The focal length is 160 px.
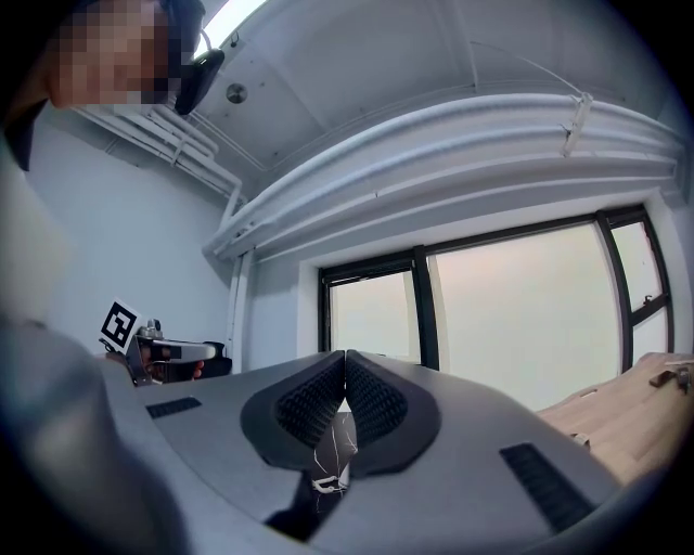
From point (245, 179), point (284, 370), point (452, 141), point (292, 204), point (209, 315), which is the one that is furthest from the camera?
point (245, 179)

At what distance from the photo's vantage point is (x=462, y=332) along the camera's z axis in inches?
37.36

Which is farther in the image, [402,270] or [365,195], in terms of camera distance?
[402,270]

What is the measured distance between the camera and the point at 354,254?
125.7cm

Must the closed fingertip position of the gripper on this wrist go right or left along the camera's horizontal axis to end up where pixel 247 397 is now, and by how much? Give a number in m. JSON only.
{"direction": "left", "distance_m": 0.034}

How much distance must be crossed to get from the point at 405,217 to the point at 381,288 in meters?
0.588

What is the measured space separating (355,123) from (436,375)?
2056 mm

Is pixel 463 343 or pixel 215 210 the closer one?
pixel 463 343

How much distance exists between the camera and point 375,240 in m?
1.053

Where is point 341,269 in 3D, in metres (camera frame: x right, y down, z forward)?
(-0.066, -0.046, 1.479)

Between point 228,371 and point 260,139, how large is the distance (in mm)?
2562

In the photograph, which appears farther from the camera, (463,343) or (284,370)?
(463,343)

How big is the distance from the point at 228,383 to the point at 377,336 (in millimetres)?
1294

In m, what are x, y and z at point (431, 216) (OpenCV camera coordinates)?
(0.501, -0.353, 0.903)

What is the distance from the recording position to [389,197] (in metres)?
0.992

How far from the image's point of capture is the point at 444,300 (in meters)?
1.064

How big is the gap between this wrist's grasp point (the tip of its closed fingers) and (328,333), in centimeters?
138.3

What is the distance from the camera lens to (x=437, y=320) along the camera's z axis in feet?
3.373

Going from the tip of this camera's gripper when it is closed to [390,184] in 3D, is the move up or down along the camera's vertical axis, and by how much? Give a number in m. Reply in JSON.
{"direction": "up", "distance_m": 0.544}

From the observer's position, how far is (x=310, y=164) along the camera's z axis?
727mm

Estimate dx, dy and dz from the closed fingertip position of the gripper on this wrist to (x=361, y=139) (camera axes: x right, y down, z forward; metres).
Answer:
(0.066, -0.649, 0.496)

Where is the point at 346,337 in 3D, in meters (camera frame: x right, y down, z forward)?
(-0.016, 0.550, 1.372)

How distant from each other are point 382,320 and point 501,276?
93.3cm

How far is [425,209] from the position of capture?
931mm

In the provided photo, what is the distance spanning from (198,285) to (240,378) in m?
2.011

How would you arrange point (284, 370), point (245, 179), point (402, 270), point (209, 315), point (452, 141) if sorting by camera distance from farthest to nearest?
point (245, 179) → point (209, 315) → point (402, 270) → point (452, 141) → point (284, 370)

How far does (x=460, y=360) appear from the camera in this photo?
0.905m
